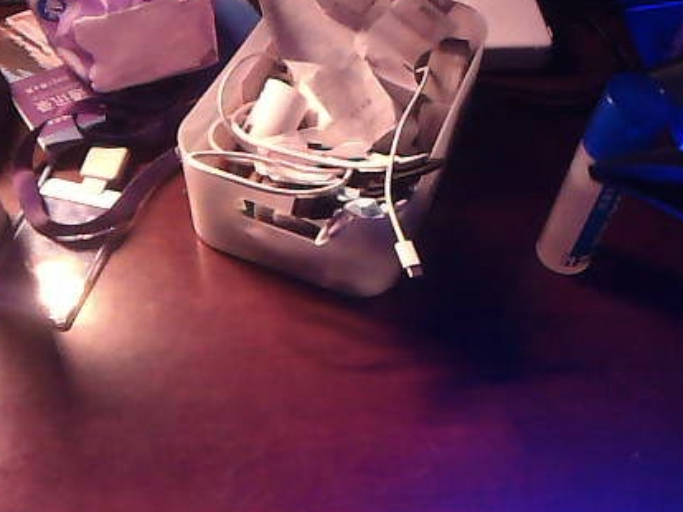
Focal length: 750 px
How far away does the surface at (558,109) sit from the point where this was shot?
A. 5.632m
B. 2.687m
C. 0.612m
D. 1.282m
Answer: C
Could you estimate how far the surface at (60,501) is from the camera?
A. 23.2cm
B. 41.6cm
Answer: B
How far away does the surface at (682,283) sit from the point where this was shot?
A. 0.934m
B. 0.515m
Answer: B
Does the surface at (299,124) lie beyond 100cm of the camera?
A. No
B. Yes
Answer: A
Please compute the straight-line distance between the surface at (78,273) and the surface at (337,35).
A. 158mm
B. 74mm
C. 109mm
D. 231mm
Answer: D
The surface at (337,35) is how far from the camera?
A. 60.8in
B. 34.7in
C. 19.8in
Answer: C
